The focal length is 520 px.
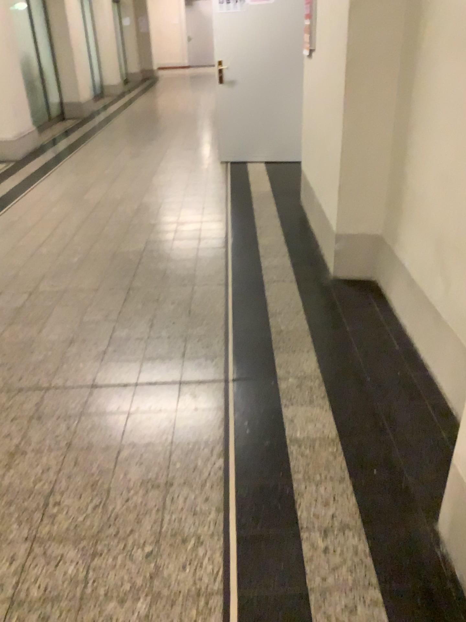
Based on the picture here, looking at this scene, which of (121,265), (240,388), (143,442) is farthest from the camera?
(121,265)

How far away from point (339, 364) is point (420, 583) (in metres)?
1.08

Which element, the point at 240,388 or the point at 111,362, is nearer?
the point at 240,388

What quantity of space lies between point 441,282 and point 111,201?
3.60m

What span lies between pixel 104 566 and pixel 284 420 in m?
0.87

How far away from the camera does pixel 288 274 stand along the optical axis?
10.8 feet

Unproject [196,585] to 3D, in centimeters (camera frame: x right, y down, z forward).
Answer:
(-10, 80, 149)

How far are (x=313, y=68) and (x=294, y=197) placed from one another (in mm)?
1406

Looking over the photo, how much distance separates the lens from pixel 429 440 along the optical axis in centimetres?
197

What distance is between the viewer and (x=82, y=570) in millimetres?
1546

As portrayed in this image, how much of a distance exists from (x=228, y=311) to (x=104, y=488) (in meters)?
1.33

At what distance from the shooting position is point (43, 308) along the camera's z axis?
10.1 ft

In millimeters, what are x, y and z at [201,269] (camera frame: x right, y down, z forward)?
(-203, -230, 3463)

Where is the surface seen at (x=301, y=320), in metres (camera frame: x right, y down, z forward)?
(0.37, 0.09, 2.80)

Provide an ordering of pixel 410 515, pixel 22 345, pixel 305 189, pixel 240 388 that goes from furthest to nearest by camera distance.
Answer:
1. pixel 305 189
2. pixel 22 345
3. pixel 240 388
4. pixel 410 515

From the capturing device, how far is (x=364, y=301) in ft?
9.77

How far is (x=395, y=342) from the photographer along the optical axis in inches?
101

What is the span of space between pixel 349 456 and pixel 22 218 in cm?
389

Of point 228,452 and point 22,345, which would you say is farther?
point 22,345

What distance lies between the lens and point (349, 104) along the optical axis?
108 inches

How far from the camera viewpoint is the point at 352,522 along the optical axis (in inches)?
65.4

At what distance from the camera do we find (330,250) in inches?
130
